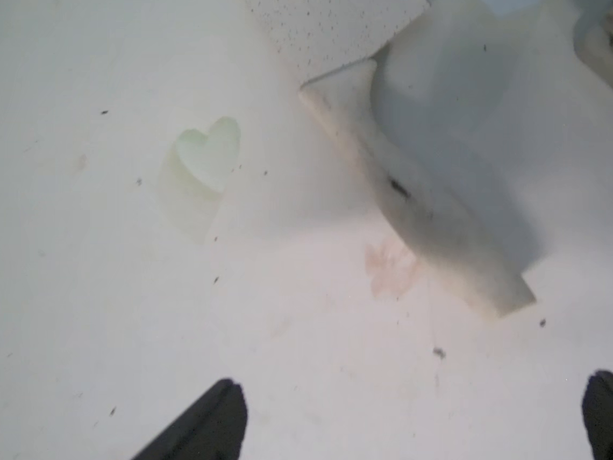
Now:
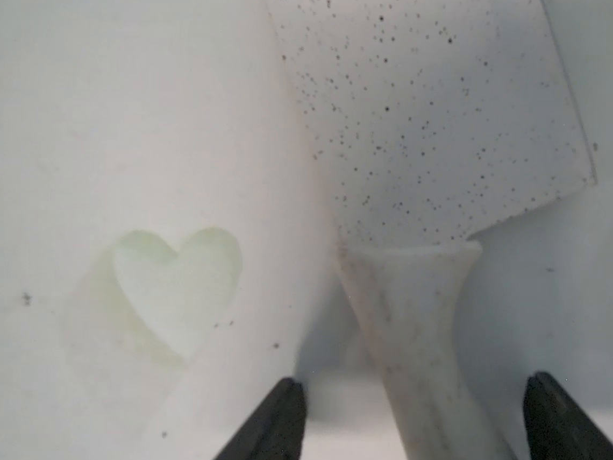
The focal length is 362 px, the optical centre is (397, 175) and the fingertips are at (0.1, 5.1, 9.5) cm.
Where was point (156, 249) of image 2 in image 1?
[196, 137]
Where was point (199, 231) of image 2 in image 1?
[216, 121]
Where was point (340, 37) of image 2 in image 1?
out of view
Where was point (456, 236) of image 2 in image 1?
[360, 61]
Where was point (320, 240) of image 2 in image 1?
[285, 106]
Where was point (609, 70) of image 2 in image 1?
out of view
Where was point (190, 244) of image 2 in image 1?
[213, 129]
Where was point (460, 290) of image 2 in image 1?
[369, 88]
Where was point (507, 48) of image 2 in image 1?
out of view
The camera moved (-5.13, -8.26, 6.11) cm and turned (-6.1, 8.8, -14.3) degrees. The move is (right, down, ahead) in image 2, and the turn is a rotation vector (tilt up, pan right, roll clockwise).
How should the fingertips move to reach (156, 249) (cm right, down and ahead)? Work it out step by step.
Match in image 1: (196, 137)
Lens distortion: small
With the camera's turn undone = (196, 137) rotated by (6.1, -8.8, 14.3) degrees = (133, 29)
Shift in y = 29 - 249 = -220 px
Pixels from centre = 29 - 175 = -146 px
Depth = (focal length * move down - pixels from centre * move ahead) / shift = (362 * (-8.26) - (-146) * 6.11) / (-220) = (-2990.12 - (-892.06)) / (-220) = -2098.06 / (-220) = 9.5 cm
Right of the camera ≈ -6.4 cm
Down from the camera ≈ 1.8 cm
Offset = (right, down, depth) - fingertips = (-6.4, 1.8, 9.5) - (0.1, 5.1, 9.5) = (-6.5, -3.3, 0.0) cm
Would the fingertips close on that exact spot? no
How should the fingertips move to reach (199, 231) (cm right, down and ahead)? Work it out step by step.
Match in image 1: (216, 121)
Lens distortion: small
With the camera's turn undone = (216, 121) rotated by (6.1, -8.8, 14.3) degrees = (161, 18)
Shift in y = 18 - 231 = -213 px
Pixels from centre = 18 - 175 = -157 px
Depth = (focal length * move down - pixels from centre * move ahead) / shift = (362 * (-8.26) - (-157) * 6.11) / (-213) = (-2990.12 - (-959.27)) / (-213) = -2030.85 / (-213) = 9.5 cm
Right of the camera = (x - centre x) * depth / focal length = (199 - 397) * 9.5 / 362 = -5.2 cm
Down from the camera = (y - centre y) * depth / focal length = (231 - 175) * 9.5 / 362 = 1.5 cm
Offset = (right, down, depth) - fingertips = (-5.2, 1.5, 9.5) - (0.1, 5.1, 9.5) = (-5.3, -3.6, 0.0) cm
Would the fingertips close on that exact spot? no
